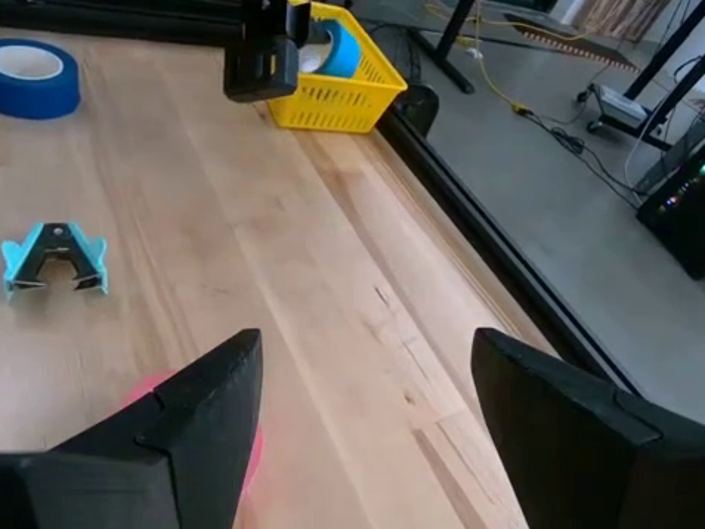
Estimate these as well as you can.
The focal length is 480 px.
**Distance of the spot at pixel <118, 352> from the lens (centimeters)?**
22.6

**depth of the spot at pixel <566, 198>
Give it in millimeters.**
2473

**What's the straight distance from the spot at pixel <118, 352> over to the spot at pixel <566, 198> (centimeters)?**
257.2

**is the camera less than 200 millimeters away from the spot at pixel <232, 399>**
yes

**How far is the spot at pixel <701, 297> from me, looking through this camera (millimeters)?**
2272

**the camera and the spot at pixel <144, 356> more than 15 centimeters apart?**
yes

